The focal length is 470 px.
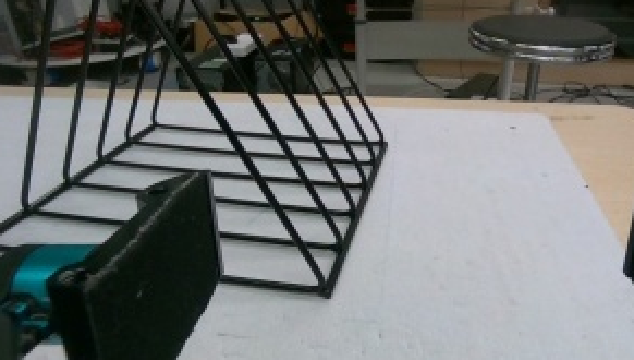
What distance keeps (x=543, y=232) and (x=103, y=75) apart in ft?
9.48

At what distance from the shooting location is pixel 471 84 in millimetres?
2252

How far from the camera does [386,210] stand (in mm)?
275

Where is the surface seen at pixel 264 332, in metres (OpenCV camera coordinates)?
(-0.021, 0.063, 0.201)

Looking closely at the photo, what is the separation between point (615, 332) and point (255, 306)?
0.502ft

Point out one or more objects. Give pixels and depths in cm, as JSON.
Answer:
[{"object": "rack", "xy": [181, 132], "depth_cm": 38.8}]

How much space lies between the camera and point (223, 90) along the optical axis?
160.8 cm

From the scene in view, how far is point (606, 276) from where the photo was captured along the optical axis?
0.693ft

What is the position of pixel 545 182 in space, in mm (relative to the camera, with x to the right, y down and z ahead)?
(147, 1, 289)

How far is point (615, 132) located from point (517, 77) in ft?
6.80

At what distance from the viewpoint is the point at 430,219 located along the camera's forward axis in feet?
0.86

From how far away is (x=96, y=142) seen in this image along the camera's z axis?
1.231ft

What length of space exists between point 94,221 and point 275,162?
4.60 inches

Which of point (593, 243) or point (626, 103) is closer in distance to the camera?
point (593, 243)

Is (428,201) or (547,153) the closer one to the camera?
(428,201)

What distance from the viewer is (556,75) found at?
2.31 meters

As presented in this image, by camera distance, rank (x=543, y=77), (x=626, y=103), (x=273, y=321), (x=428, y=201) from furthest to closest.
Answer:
(x=543, y=77) > (x=626, y=103) > (x=428, y=201) > (x=273, y=321)

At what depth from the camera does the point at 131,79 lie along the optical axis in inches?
106.98
